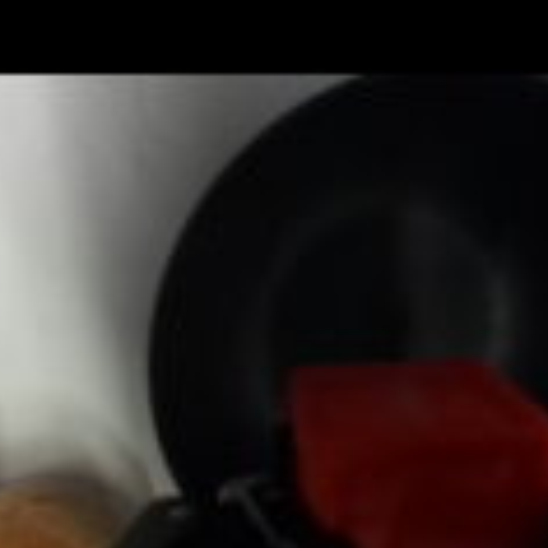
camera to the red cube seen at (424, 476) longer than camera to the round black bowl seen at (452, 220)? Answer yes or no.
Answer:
No.
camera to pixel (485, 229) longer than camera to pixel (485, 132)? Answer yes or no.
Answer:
Yes.
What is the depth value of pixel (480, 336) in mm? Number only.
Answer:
212
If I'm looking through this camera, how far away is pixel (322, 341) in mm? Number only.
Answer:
208
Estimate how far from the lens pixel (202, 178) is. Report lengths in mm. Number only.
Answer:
207
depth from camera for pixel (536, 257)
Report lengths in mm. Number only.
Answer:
201
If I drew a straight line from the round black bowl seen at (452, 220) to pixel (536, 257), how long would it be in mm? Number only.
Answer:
33
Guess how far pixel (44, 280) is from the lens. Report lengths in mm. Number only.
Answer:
207
